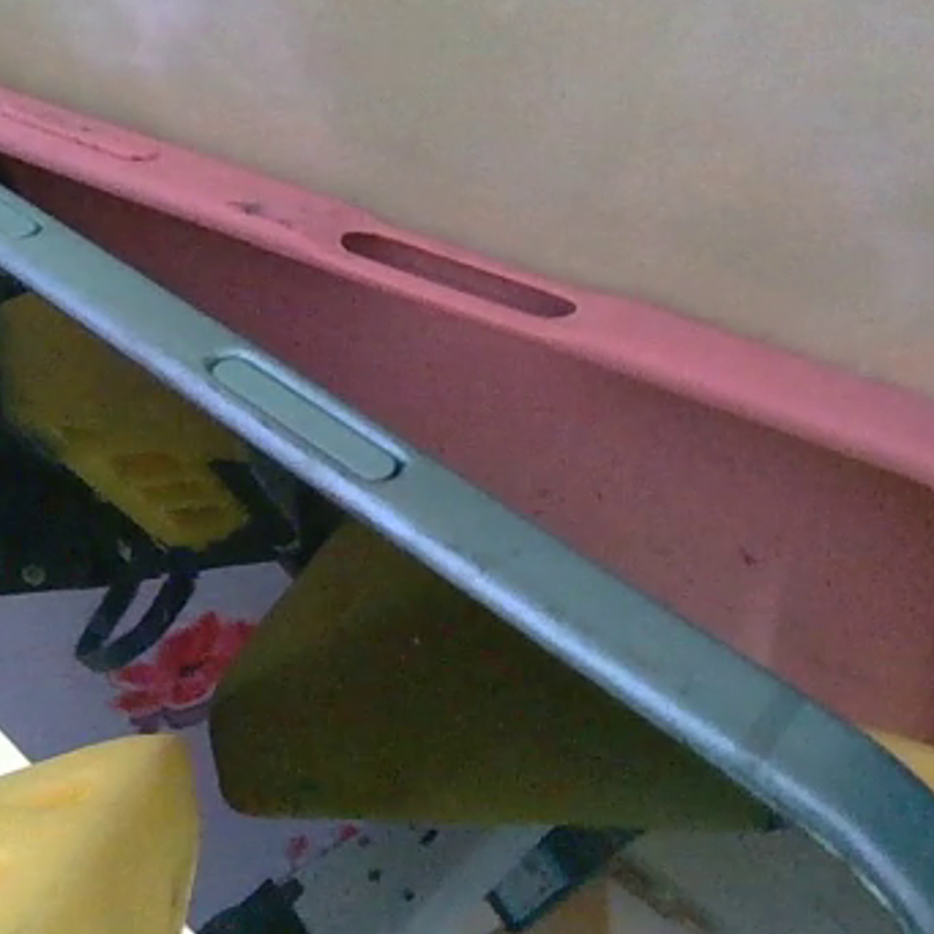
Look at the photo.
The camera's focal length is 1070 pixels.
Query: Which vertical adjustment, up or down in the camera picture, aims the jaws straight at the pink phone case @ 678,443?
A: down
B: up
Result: B
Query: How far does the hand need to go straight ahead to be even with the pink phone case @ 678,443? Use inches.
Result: 0.3 in
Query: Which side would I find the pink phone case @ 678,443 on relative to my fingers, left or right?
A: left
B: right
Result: B
